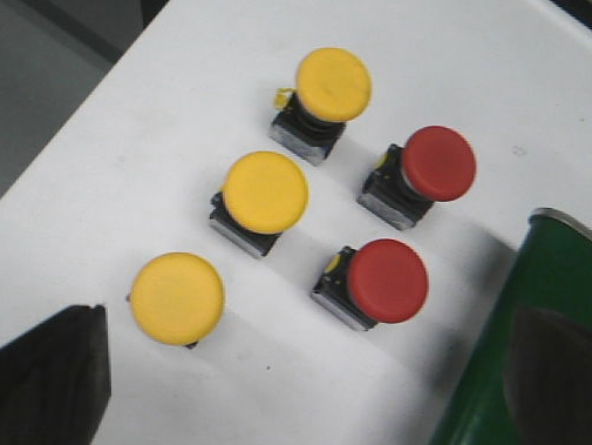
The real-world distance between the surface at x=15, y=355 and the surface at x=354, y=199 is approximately 27.5 centimetres.
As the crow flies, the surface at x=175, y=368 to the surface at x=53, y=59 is 95.5 centimetres.
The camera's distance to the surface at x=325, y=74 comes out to 27.3 centimetres.
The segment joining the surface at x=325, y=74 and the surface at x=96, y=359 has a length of 20.6 centimetres.
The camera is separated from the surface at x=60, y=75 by 108.6 centimetres.
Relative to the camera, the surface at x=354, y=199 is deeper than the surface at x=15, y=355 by 26.4 centimetres.
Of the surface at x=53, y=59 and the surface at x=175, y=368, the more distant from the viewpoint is the surface at x=53, y=59.
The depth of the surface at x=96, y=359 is 9.5 centimetres.
